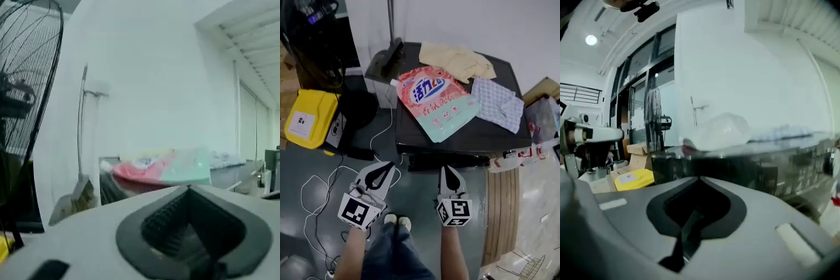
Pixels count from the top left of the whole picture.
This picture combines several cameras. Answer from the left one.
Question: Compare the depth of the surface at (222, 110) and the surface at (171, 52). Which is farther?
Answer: surface at (222, 110)

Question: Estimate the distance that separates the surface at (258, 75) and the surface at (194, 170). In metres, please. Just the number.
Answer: 3.46

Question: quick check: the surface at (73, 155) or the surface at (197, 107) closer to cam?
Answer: surface at (73, 155)

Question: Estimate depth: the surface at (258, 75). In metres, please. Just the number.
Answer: 1.90

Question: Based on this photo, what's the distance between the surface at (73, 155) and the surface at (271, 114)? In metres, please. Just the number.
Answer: 5.78

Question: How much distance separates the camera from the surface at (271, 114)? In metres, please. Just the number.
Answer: 3.05

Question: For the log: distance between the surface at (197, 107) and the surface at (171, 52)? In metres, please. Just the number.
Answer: 0.62

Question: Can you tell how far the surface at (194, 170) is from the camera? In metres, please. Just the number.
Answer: 0.24

